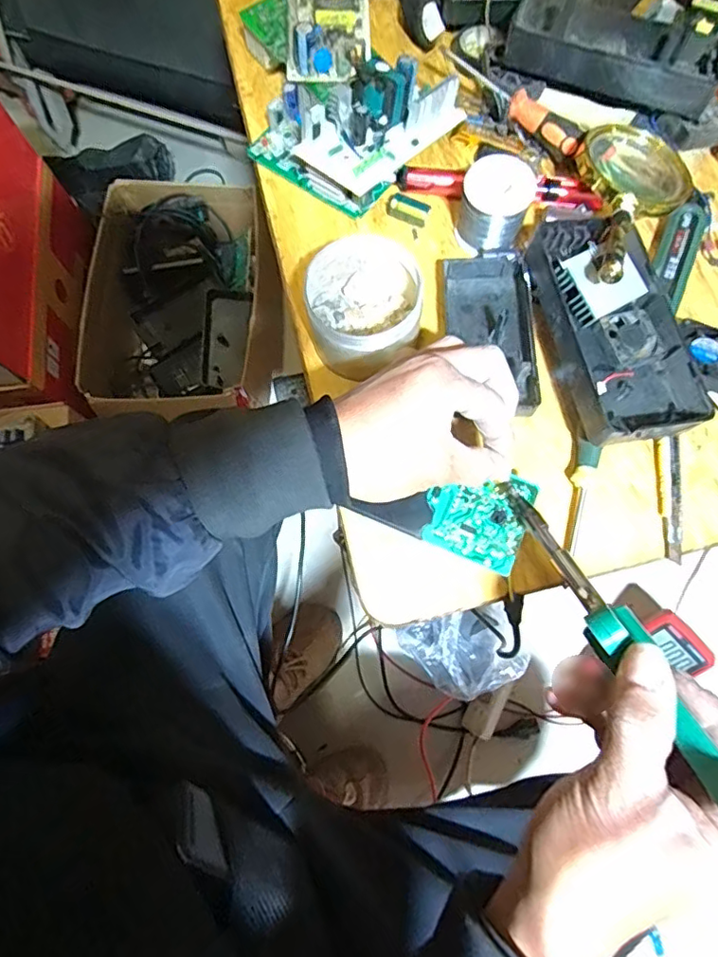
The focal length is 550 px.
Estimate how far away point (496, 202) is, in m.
0.41
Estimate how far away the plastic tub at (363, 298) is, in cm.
40.9
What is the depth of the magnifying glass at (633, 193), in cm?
41.4
